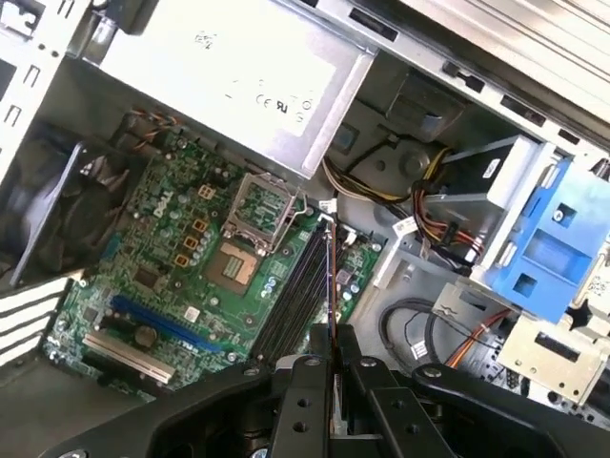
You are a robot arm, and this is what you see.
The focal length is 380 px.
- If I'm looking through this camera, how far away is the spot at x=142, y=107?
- approx. 10.8 inches
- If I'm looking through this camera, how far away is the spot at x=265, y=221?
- approx. 13.9 inches
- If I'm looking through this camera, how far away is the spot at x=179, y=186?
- approx. 13.7 inches
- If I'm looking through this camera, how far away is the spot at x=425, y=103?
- approx. 8.2 inches
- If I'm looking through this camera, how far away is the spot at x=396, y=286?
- approx. 14.8 inches
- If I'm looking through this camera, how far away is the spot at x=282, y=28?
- approx. 8.0 inches
